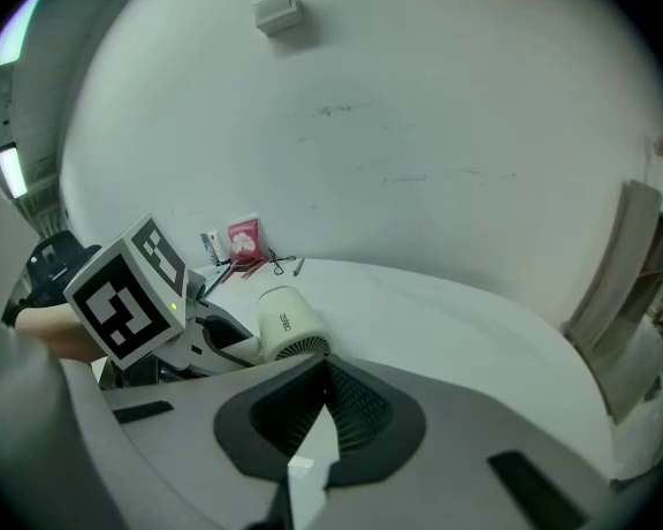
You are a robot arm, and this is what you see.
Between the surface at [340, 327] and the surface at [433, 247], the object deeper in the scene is the surface at [433, 247].
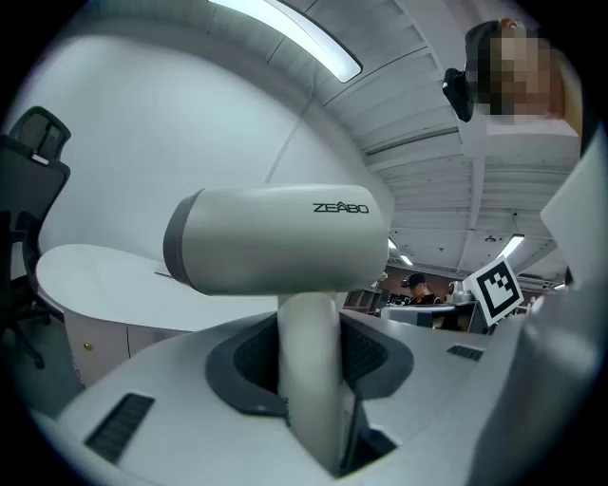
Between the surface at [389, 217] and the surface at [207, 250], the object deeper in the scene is the surface at [389, 217].
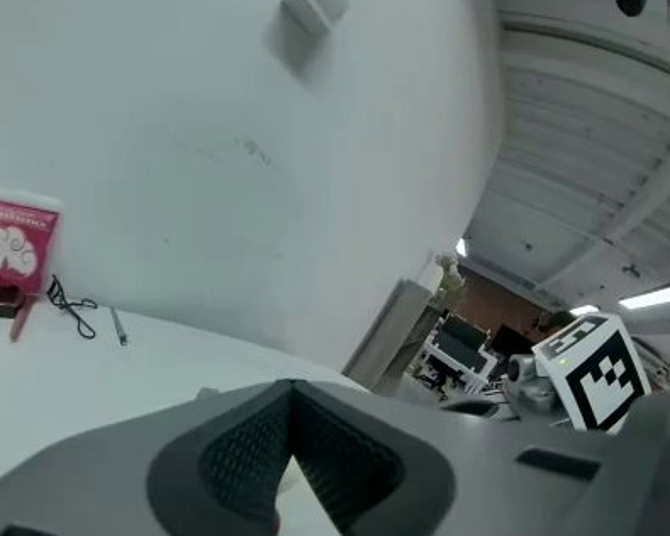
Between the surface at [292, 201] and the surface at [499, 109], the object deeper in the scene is the surface at [499, 109].
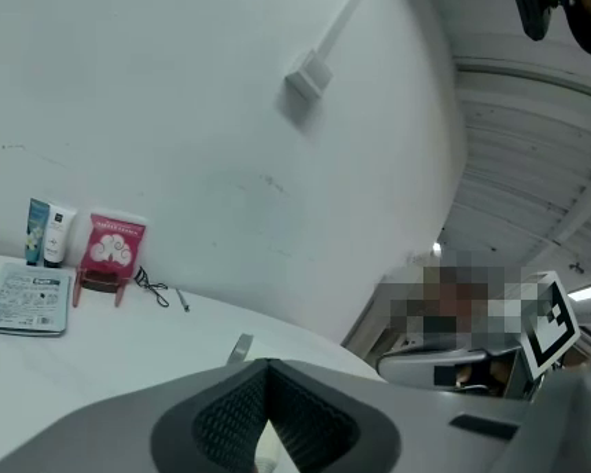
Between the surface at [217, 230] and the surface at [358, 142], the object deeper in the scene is the surface at [358, 142].
